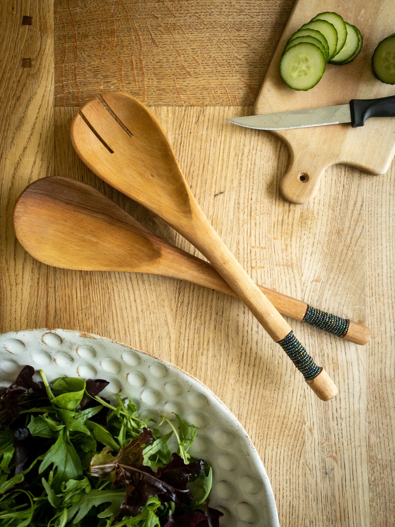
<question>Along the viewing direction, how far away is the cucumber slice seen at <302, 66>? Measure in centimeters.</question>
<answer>About 38.6 cm</answer>
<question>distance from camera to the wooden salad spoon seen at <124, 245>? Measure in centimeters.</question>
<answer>About 38.9 cm</answer>
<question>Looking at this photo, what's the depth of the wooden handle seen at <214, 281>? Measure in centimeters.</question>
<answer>About 38.6 cm</answer>
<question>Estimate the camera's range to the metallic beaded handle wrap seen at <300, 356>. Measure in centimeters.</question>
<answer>About 37.2 cm</answer>
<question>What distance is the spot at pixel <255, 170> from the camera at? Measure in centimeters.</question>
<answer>About 40.6 cm</answer>
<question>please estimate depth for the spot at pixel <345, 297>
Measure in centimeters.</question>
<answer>About 40.5 cm</answer>
